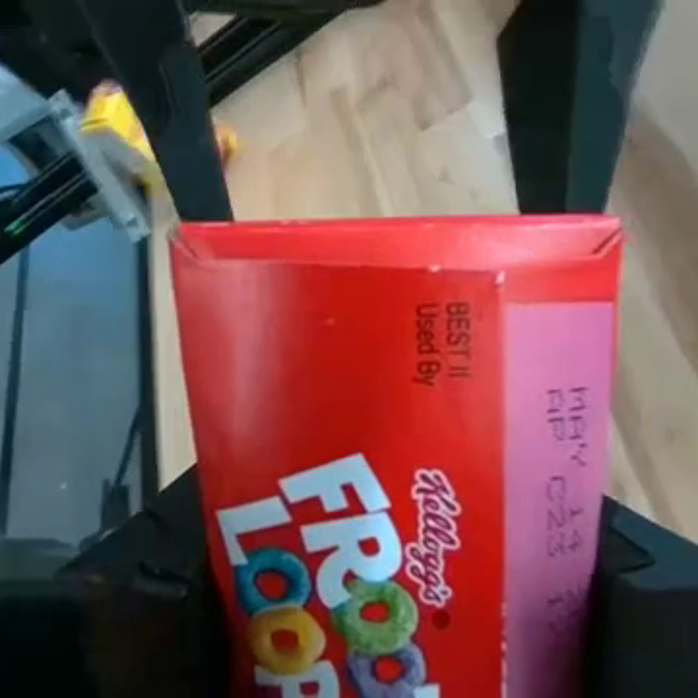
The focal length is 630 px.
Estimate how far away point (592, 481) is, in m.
0.063
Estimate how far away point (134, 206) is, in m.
0.615
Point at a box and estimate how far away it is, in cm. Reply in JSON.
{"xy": [396, 446], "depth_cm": 6.1}
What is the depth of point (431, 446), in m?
0.060
